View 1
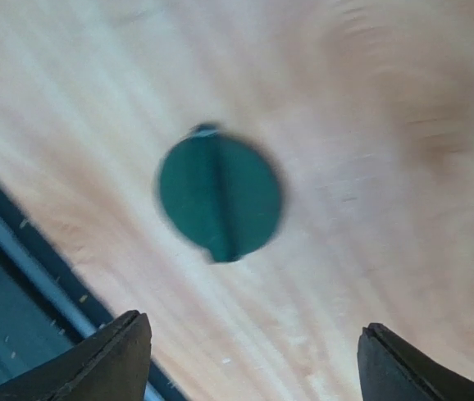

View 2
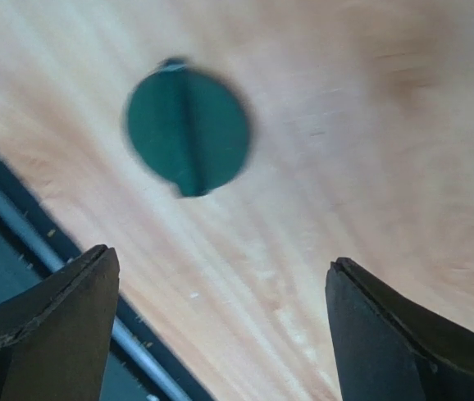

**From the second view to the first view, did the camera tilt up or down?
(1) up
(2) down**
(1) up

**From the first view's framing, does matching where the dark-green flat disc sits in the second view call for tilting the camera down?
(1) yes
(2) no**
(1) yes

